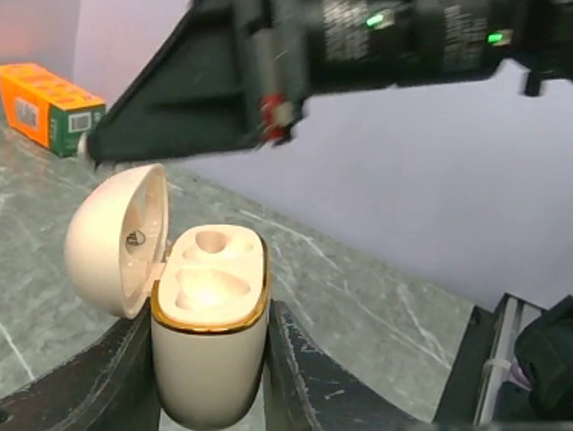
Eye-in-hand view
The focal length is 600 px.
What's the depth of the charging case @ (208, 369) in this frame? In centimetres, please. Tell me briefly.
Approximately 10.7 cm.

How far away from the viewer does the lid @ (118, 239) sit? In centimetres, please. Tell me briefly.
Looks like 10.6 cm.

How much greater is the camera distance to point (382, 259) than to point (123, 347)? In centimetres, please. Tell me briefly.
Around 71.7 cm deeper.

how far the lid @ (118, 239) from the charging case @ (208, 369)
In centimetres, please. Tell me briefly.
About 2.9 cm.

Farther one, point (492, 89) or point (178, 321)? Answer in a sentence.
Point (492, 89) is farther.

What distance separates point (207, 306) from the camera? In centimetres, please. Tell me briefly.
Roughly 11.7 cm from the viewpoint.

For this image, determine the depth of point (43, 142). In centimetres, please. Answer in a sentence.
It's about 77.8 cm away.

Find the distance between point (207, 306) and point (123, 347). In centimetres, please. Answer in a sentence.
They're about 1.9 cm apart.

